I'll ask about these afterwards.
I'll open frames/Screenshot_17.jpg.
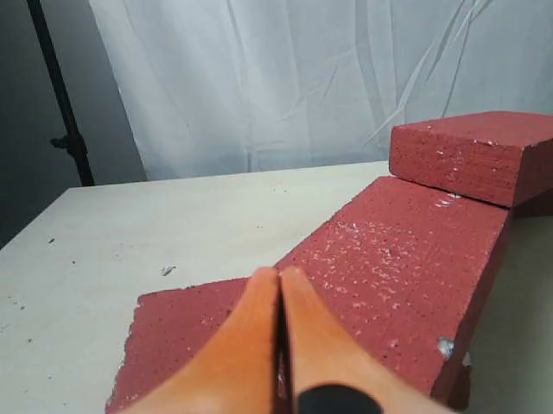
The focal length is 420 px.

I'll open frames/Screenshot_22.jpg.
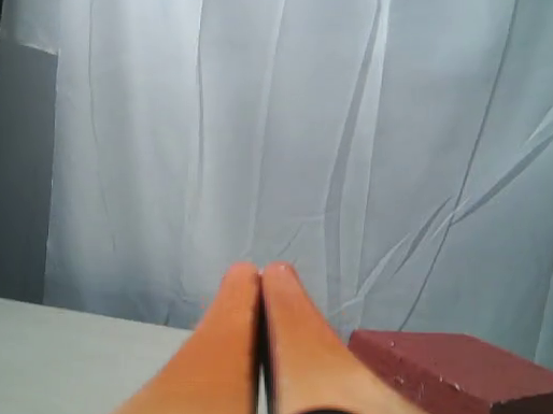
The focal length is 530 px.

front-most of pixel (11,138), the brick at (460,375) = brick at (460,375)
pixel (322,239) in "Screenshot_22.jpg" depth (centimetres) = 77.3
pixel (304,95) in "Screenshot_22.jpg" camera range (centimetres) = 72.3
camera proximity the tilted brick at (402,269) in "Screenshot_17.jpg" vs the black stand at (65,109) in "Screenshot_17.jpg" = tilted brick
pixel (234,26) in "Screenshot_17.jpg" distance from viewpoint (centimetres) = 68.1
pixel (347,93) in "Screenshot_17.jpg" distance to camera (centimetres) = 71.9
